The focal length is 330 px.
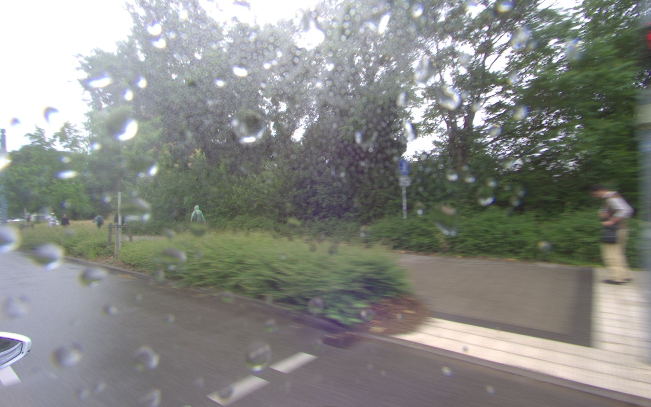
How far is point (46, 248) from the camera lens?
44.3 ft

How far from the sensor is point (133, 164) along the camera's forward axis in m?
10.9

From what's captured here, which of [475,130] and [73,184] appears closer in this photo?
[475,130]

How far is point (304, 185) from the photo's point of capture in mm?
15951

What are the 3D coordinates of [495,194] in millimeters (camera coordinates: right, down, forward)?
(5429, -483, 10664)

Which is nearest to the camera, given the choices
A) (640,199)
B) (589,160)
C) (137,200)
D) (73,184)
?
(640,199)

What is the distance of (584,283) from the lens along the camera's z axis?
634 centimetres

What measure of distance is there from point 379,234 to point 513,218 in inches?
159

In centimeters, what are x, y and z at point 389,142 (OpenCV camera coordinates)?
(307, -312, 1598)

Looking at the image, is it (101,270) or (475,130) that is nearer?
(101,270)

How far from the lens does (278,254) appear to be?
5957mm

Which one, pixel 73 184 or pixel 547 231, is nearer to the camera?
pixel 547 231

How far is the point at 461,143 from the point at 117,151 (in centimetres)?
1317

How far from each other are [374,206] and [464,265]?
6.04m

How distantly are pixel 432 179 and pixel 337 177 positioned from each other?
6.34 metres

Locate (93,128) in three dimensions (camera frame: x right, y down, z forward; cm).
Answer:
(-741, -250, 1060)

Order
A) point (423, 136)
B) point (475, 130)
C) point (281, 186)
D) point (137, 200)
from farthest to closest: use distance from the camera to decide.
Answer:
point (137, 200) > point (423, 136) > point (281, 186) > point (475, 130)

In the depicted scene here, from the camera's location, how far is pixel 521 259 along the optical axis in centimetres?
882

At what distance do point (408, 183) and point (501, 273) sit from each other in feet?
15.6

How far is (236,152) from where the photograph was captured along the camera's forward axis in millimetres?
29962

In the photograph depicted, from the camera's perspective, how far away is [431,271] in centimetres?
787

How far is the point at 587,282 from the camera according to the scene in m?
6.49

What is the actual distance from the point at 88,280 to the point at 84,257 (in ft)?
14.3
